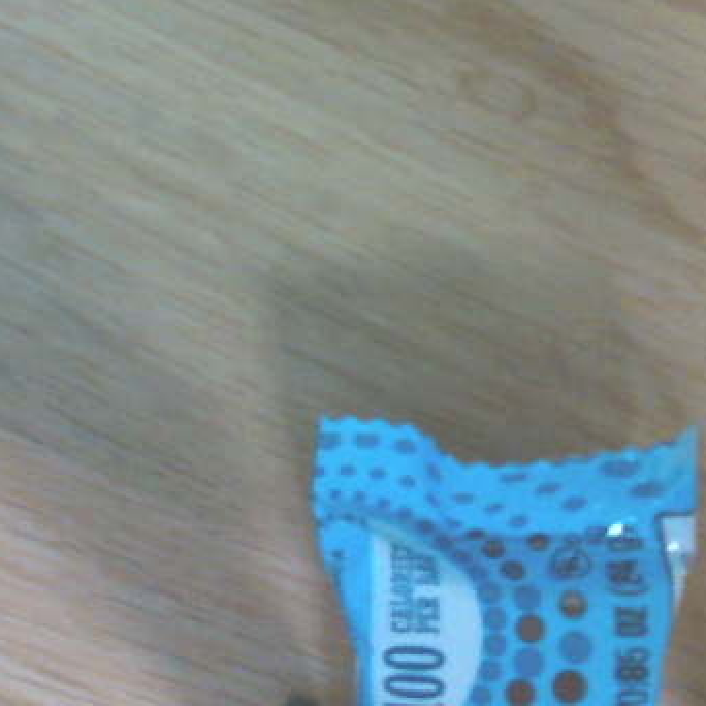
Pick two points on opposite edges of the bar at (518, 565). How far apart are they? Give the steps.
Physical size ≈ 3.7 cm
Edge pixels: (324, 560), (688, 571)
Size in the image = √((688 − 324)² + (571 − 560)²) = 364 px
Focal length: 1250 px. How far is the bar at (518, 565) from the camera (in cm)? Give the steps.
Depth = focal length × physical size ÷ size in the image = 1250 × 3.7 ÷ 364 = 12.7 cm
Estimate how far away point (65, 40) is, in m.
0.139
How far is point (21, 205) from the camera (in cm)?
14.0
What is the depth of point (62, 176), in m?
0.140
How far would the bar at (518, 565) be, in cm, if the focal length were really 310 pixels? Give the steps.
Depth = focal length × physical size ÷ size in the image = 310 × 3.7 ÷ 364 = 3.2 cm
